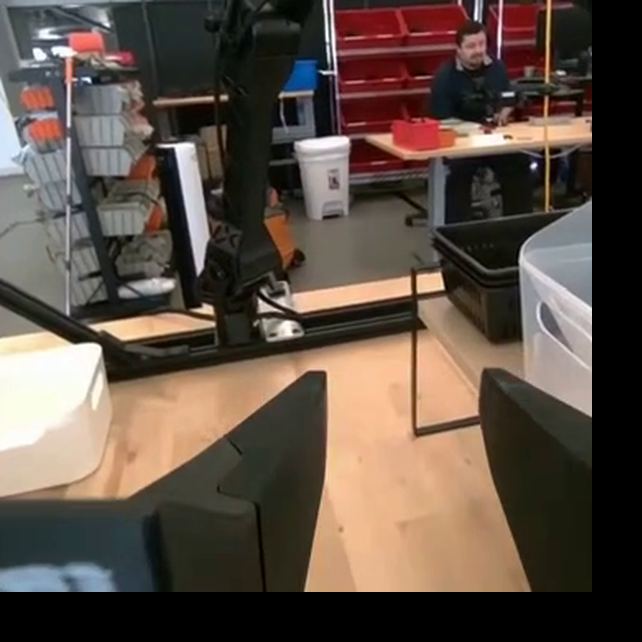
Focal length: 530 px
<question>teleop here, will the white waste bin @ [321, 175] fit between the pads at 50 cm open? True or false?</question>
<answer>true</answer>
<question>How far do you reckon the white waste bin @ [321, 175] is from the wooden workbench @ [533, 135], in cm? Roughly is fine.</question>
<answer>162 cm</answer>
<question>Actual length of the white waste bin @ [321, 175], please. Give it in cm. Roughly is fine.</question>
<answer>55 cm</answer>
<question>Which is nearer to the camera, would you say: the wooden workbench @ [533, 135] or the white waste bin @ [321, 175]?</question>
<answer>the wooden workbench</answer>
